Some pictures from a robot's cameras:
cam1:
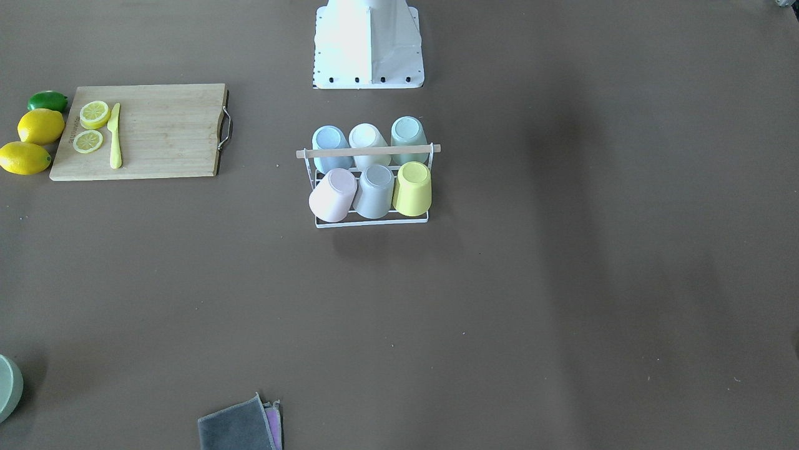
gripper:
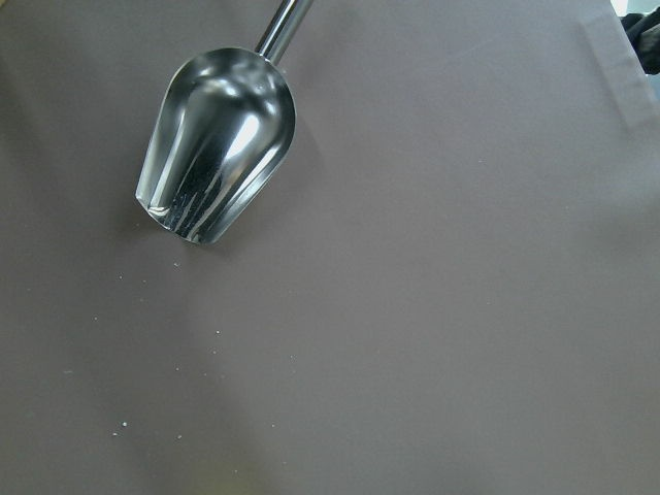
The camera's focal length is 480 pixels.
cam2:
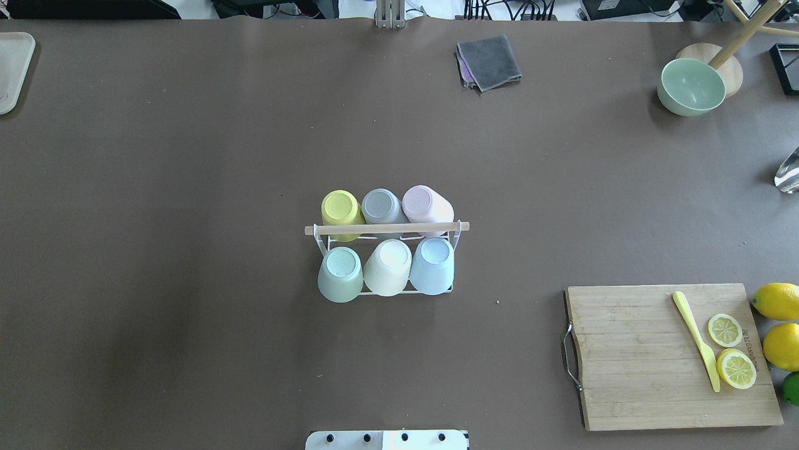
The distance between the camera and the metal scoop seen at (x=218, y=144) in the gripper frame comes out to 35.2 centimeters.
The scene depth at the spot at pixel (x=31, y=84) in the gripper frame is 37.3 centimeters.
